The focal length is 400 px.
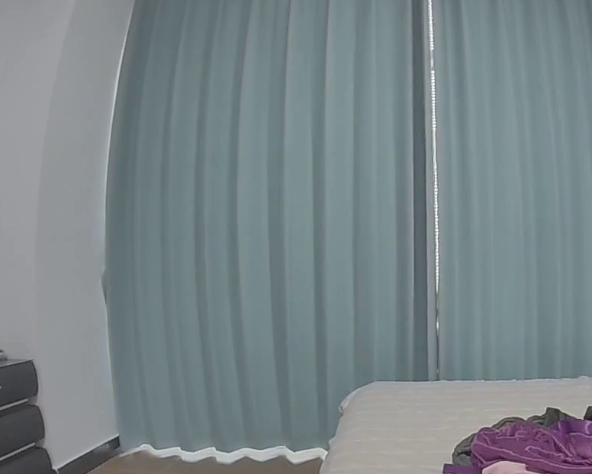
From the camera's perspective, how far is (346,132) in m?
1.85

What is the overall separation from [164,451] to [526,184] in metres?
2.22

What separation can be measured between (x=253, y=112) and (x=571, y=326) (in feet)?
5.97

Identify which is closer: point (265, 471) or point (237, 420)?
point (265, 471)

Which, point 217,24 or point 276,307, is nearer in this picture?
point 276,307

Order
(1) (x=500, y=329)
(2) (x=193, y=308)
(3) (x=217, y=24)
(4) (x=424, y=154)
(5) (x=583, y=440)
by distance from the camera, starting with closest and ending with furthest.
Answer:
(5) (x=583, y=440) → (1) (x=500, y=329) → (4) (x=424, y=154) → (2) (x=193, y=308) → (3) (x=217, y=24)

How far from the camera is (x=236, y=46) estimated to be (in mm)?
2050

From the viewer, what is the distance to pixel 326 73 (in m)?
1.91

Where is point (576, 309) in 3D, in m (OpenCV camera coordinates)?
(1.273, 0.286, 1.491)

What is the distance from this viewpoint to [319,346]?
1762mm

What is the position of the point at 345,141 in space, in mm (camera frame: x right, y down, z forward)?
(213, -442, 1846)

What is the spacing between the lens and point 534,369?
1.49 metres

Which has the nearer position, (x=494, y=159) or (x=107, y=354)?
(x=494, y=159)

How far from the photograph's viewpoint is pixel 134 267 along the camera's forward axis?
6.568ft

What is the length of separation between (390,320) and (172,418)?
1.19m

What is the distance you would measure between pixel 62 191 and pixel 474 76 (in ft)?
6.43

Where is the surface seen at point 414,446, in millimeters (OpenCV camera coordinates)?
(242, 450, 744)

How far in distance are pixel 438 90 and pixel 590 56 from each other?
87.8 cm

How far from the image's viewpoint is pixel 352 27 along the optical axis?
193.2 centimetres

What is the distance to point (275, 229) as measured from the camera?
188.0 cm

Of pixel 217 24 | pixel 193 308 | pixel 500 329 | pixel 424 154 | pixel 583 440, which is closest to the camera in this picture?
pixel 583 440

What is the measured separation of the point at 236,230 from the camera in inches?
75.11

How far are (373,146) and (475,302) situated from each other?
85.1cm
